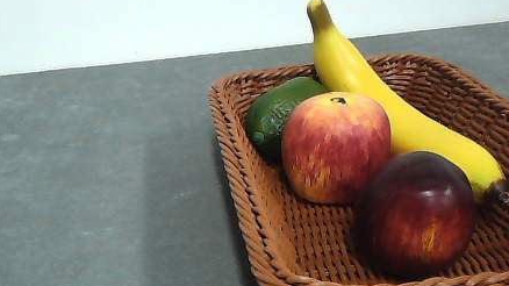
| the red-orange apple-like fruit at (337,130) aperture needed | 66mm. |
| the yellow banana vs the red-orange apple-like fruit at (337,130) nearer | The red-orange apple-like fruit. |
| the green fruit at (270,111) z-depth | 391mm. |
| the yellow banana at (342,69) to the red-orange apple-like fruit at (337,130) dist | 101mm. |
